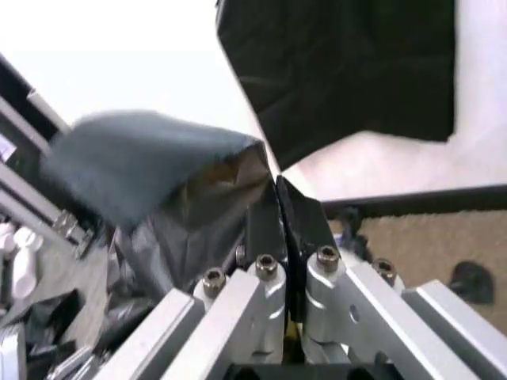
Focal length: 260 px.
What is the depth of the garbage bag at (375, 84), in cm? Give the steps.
Real size ~ 30.7 cm
Endpoints: (241, 84), (453, 84)
Size in the image = 453 - 241 = 212 px
Distance from the camera = focal length * real size / size in the image = 260 * 30.7 / 212 = 37.7 cm
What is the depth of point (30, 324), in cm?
95.3
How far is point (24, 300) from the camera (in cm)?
128.5
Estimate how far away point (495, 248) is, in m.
0.476
